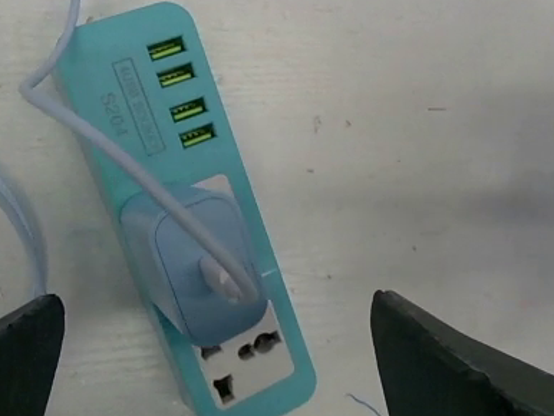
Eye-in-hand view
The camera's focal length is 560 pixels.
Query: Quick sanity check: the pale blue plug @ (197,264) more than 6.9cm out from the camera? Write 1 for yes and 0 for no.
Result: 1
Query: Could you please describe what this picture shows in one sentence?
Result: A teal power strip with a pale plug and cable attached lies on a whitish, speckled surface, with two dark gripper fingers at the lower edges.
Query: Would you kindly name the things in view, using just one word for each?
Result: Strip, plug, cable, gripper, surface
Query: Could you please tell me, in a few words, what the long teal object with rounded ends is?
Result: A power strip
